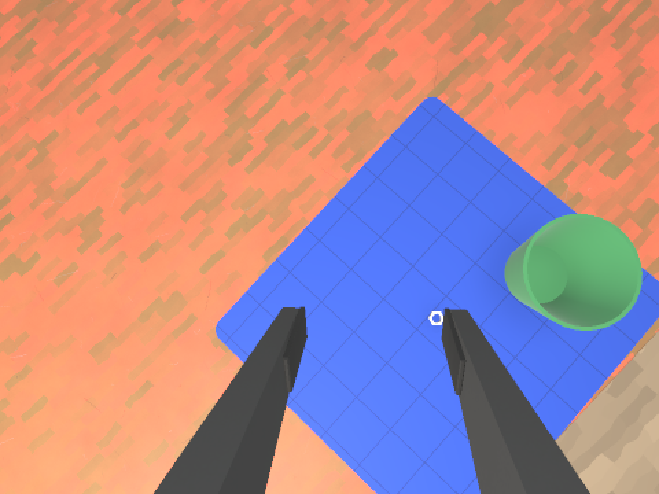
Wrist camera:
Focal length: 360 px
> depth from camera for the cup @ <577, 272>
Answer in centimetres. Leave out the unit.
31.2
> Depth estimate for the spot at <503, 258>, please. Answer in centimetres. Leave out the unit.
34.0
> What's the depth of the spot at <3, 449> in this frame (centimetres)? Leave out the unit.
39.2
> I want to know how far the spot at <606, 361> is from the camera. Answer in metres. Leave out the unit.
0.316
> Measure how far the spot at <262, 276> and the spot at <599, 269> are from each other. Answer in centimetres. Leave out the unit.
30.7
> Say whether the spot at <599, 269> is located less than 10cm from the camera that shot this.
no
